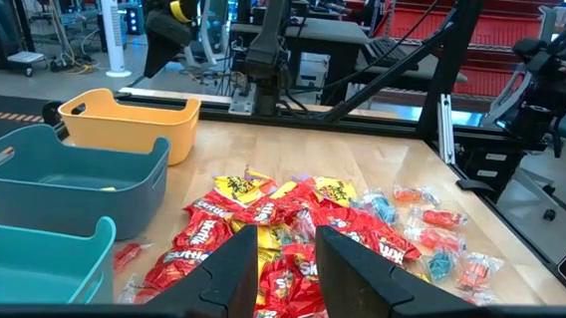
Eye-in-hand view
Prompt: Would the yellow bin near (113, 126) mostly fit inside a crop of the image's right half?
Options: no | yes
Response: no

Prompt: If the robot turns its camera a little to the left, does the blue bin near (11, 265) move toward the middle of the view?
Options: yes | no
Response: yes

